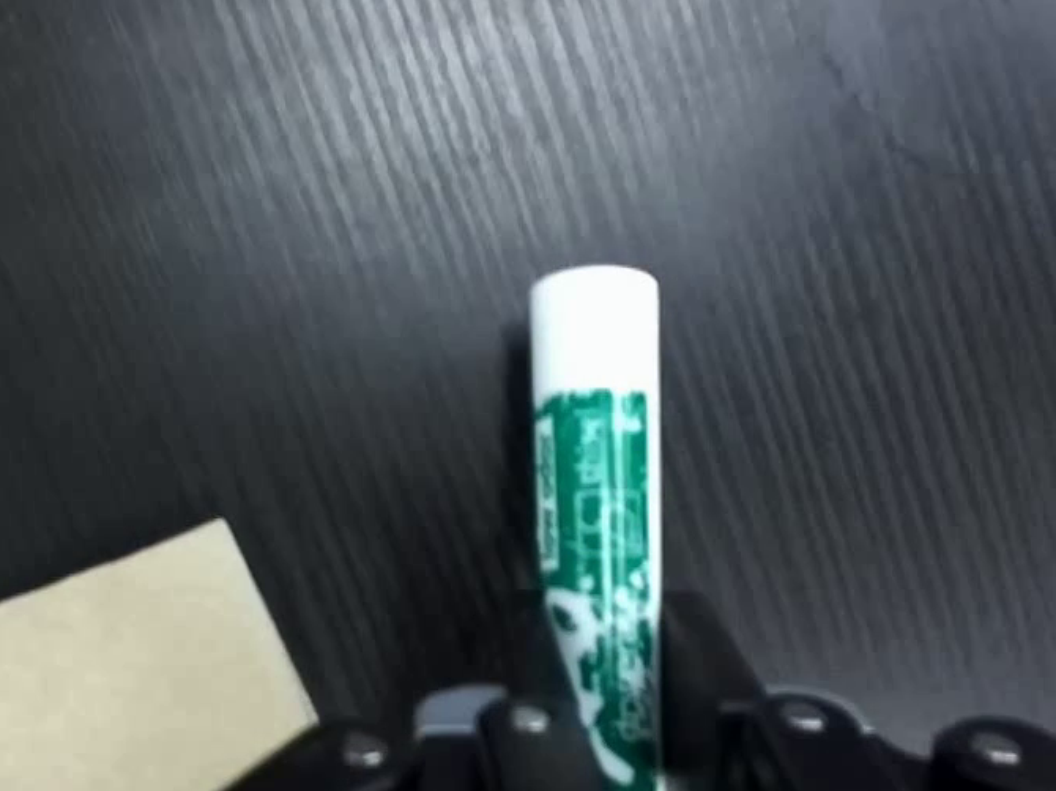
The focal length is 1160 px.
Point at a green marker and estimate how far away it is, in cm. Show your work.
Location: (596, 478)
Endpoints: (538, 568), (661, 565)
Apparent size = sqrt((661 - 538)**2 + (568 - 565)**2) = 123 px
True size ~ 1.7 cm
Distance from the camera = focal length * true size / apparent size = 1160 * 1.7 / 123 = 16.0 cm
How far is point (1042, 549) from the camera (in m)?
0.194
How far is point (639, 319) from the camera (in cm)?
16.0
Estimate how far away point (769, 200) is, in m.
0.184
